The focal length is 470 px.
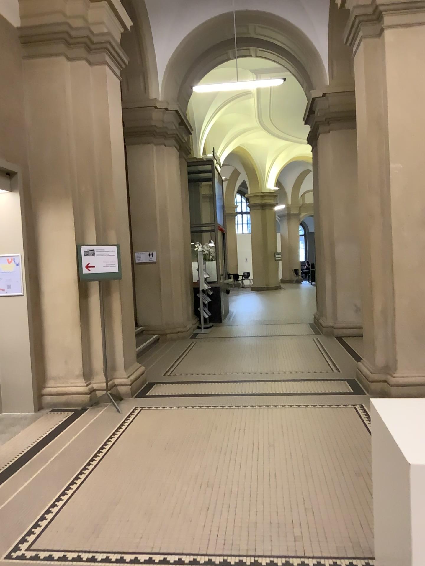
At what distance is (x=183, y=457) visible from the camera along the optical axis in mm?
3771

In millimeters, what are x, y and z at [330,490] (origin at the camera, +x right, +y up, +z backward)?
(771, -1388, -3129)

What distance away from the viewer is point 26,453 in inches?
156

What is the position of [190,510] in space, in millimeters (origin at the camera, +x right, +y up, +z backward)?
(-145, -1443, -2971)

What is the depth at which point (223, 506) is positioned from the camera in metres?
3.01

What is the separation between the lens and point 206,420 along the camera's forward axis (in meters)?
4.59

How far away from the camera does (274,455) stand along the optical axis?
3736 millimetres

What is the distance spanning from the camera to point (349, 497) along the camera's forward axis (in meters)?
3.03

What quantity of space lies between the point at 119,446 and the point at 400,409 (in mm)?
2920

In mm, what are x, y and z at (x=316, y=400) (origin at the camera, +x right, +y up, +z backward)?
(1077, -1243, -4938)

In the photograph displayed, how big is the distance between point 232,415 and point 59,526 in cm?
215

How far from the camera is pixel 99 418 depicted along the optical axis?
4.81m

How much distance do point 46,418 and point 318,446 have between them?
2.82 metres

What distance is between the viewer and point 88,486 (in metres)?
3.35

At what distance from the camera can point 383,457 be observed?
5.27ft
